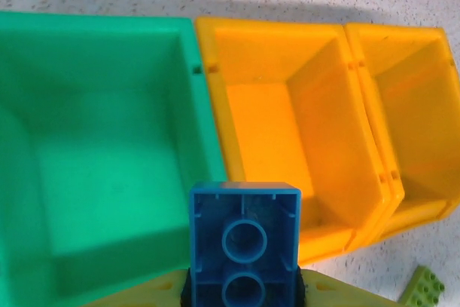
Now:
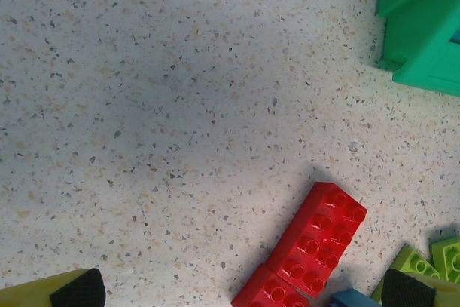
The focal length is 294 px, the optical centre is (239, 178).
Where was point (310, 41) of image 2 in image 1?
out of view
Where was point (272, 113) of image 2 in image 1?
out of view
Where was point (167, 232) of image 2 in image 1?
out of view
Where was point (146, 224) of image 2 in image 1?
out of view
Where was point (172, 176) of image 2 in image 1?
out of view
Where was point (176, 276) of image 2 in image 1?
out of view
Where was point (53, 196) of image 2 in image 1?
out of view
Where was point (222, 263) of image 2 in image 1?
out of view
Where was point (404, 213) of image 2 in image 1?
out of view
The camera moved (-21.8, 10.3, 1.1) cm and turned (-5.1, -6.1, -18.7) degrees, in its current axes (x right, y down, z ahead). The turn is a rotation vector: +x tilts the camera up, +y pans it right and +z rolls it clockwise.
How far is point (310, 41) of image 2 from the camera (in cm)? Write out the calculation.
Same point in image 1: out of view, so can't triangulate
Estimated depth ≈ 19.0 cm
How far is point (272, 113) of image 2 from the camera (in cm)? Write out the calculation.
Same point in image 1: out of view, so can't triangulate
Estimated depth ≈ 18.4 cm
